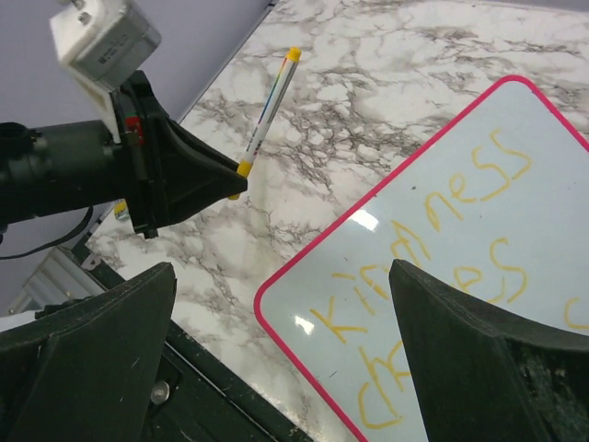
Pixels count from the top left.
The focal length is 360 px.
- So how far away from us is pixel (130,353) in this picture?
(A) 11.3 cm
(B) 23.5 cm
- (A) 11.3 cm
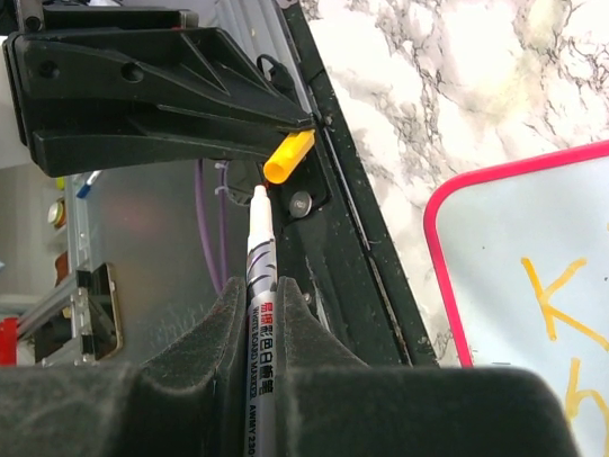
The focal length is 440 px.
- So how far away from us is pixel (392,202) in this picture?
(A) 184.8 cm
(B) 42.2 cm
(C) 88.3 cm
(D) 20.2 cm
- (B) 42.2 cm
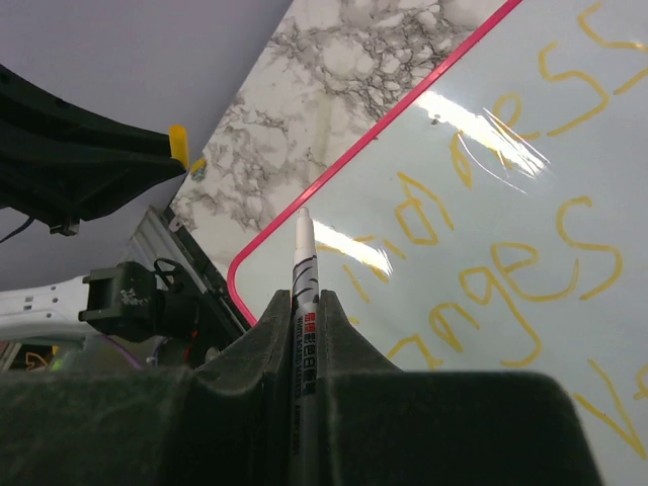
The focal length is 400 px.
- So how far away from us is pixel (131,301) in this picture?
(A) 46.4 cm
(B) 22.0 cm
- (A) 46.4 cm
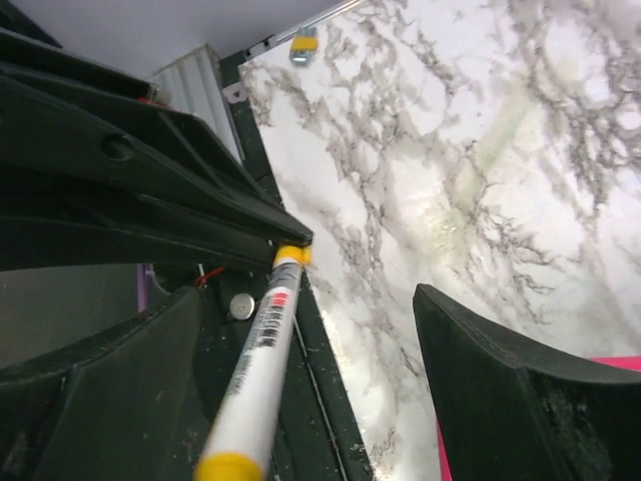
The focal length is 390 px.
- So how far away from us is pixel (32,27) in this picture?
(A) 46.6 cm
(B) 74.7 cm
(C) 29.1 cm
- (A) 46.6 cm
